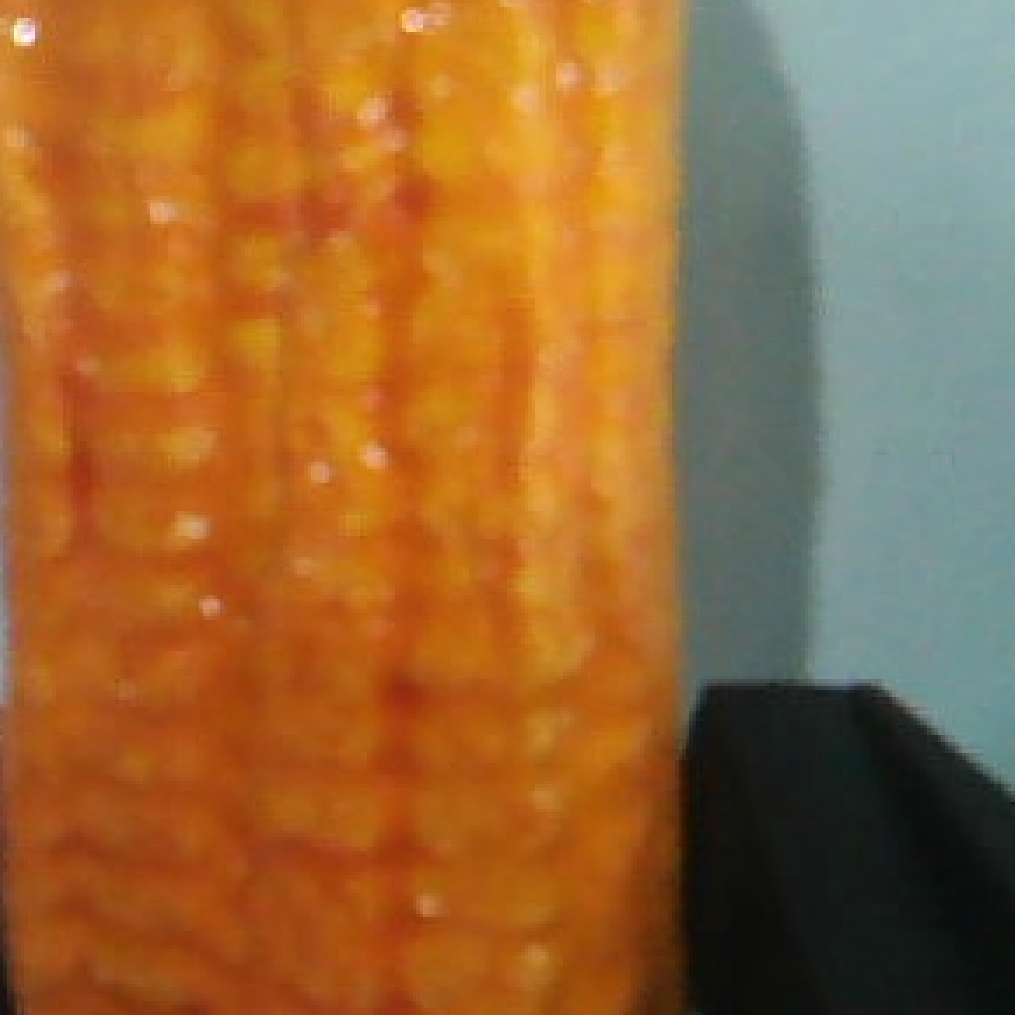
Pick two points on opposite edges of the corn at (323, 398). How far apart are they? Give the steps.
Real span ≈ 3.7 cm
Opposite edges: (5, 398), (666, 398)
Span in pixels = 666 - 5 = 661 px
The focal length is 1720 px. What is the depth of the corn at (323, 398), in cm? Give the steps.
Depth = focal length * real span / span in pixels = 1720 * 3.7 / 661 = 9.6 cm
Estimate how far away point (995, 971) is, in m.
0.089
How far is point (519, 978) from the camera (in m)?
0.092
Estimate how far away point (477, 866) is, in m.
0.092
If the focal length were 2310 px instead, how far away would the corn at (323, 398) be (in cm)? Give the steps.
Depth = focal length * real span / span in pixels = 2310 * 3.7 / 661 = 12.9 cm
